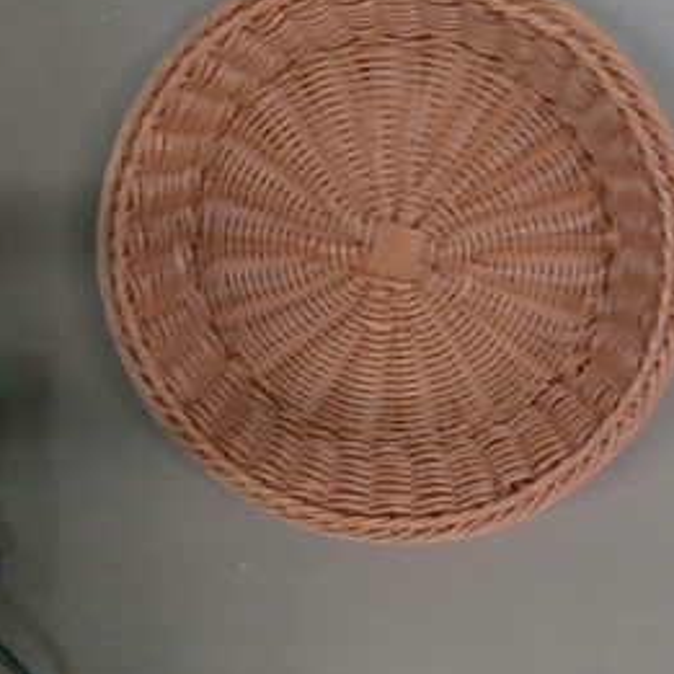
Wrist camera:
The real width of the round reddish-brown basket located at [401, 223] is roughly 29cm.
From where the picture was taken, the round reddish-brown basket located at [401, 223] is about 52cm away.
